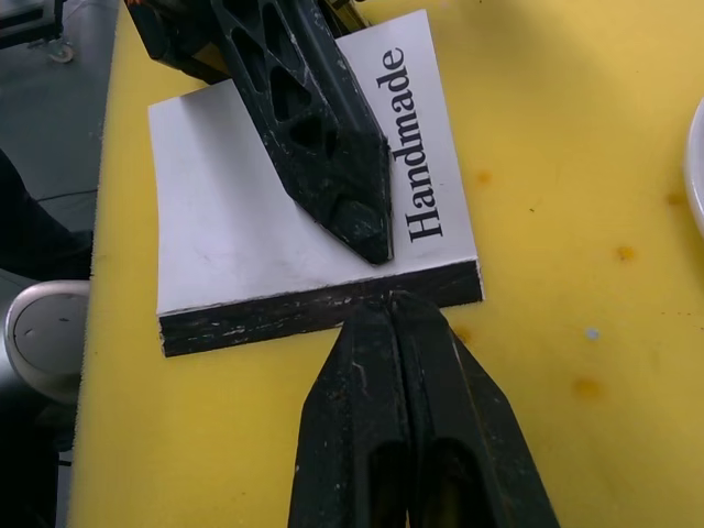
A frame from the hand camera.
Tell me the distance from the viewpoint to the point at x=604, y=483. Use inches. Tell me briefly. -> The z-distance from the camera to the point at x=604, y=483 is 3.4 in.
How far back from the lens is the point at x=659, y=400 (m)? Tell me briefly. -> The point at x=659, y=400 lies at roughly 0.093 m from the camera.
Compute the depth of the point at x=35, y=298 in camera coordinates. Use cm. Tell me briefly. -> The point at x=35, y=298 has a depth from the camera of 33.0 cm.
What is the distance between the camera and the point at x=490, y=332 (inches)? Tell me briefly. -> The camera sees the point at x=490, y=332 at a depth of 4.0 in.
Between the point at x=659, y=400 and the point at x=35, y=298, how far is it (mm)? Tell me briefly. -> The distance separating the point at x=35, y=298 and the point at x=659, y=400 is roughly 394 mm.
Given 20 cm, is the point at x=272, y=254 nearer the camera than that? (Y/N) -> Y.
